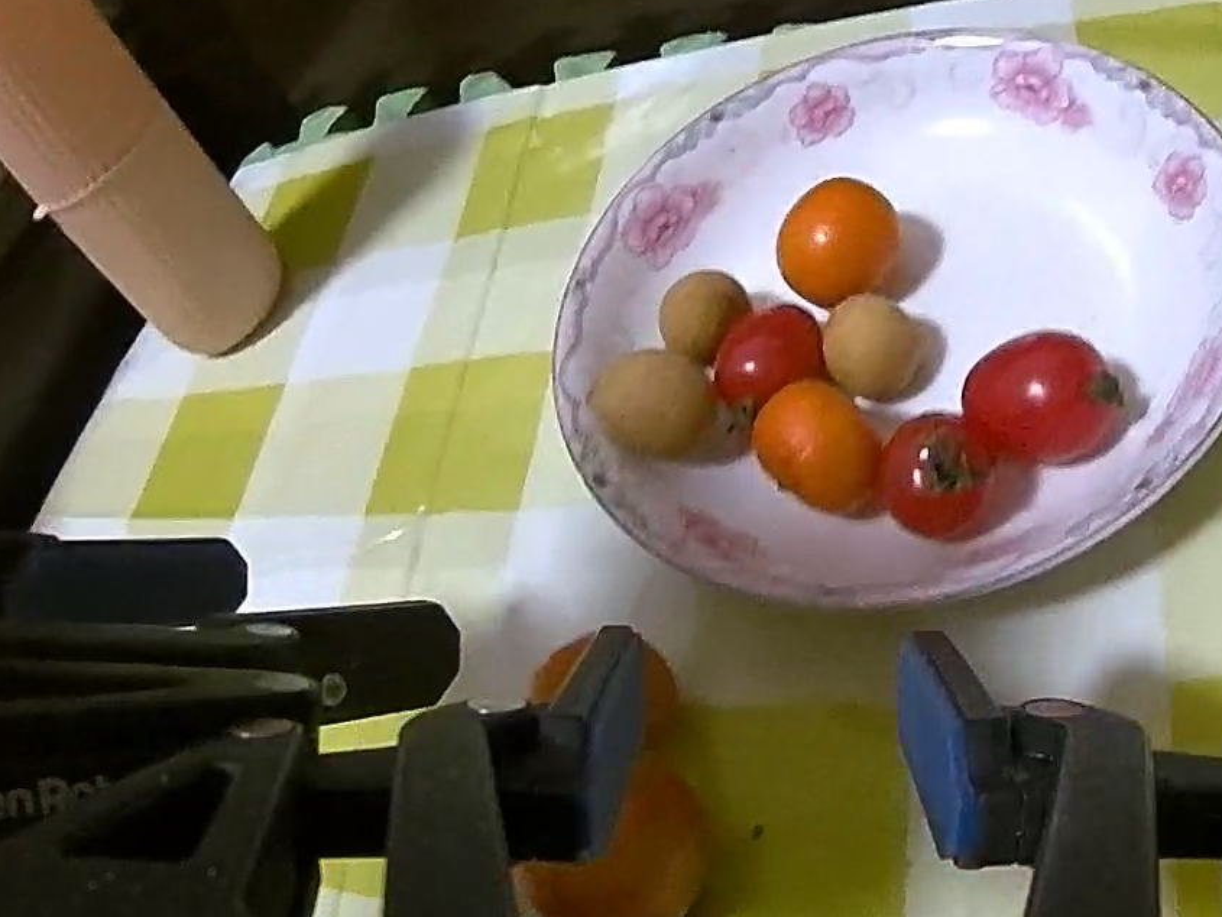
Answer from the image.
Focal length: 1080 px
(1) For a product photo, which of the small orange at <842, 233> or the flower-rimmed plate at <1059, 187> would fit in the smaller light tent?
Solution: the small orange
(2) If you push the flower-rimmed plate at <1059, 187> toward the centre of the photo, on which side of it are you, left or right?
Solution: right
